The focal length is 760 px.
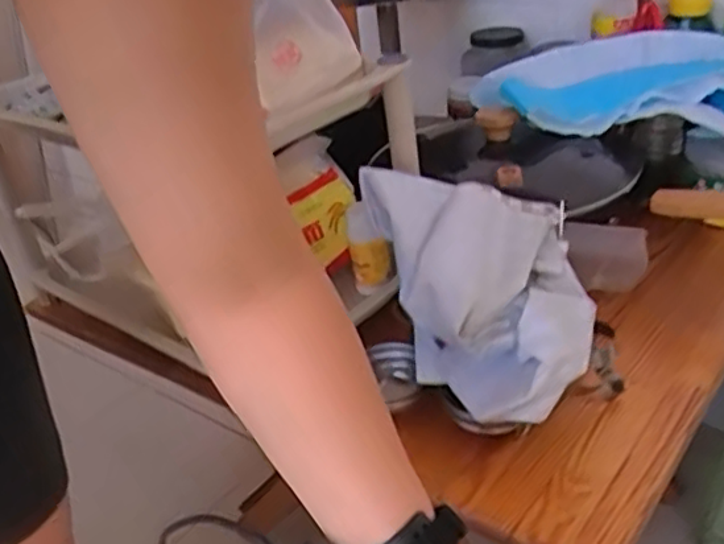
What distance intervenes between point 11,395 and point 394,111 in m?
0.42

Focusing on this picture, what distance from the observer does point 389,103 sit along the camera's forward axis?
73.9 cm

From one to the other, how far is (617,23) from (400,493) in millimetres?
796

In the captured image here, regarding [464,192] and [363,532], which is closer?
[363,532]

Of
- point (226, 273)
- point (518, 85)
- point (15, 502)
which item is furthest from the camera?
point (518, 85)

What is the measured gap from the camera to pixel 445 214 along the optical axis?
25.26 inches

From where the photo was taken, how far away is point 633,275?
0.77m

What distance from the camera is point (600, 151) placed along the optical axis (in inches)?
36.29

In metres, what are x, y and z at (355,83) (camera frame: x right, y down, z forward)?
(-0.007, -0.186, 0.749)

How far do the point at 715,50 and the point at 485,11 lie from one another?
0.40 meters

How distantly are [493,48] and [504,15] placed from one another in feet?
0.24

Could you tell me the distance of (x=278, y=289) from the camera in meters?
0.38

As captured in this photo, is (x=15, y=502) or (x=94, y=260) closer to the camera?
(x=15, y=502)

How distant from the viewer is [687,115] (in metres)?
0.90

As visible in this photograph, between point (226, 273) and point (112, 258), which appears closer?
point (226, 273)

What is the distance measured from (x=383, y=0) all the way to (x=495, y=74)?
0.29 metres

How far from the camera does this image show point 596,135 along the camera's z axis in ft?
2.94

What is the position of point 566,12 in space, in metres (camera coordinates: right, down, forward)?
(0.292, -0.370, 1.083)

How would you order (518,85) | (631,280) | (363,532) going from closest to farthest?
(363,532)
(631,280)
(518,85)

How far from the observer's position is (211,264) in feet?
1.17

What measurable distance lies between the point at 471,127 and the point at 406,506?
84.5cm

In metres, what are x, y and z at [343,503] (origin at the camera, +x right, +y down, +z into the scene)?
(-0.010, 0.123, 0.404)

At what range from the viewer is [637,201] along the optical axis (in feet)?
2.70
